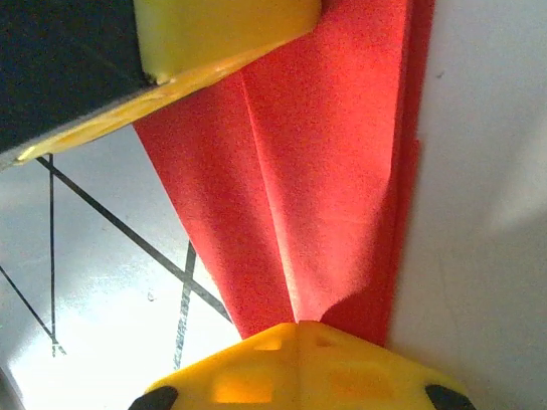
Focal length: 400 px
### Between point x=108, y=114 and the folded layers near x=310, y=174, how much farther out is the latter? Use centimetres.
about 2.3 centimeters

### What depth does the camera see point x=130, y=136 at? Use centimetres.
about 13.3 centimeters

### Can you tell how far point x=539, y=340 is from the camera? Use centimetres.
about 6.4 centimeters

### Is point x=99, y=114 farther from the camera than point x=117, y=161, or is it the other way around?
point x=117, y=161

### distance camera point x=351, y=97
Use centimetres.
about 7.5 centimeters

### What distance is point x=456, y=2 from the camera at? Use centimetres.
about 6.2 centimeters

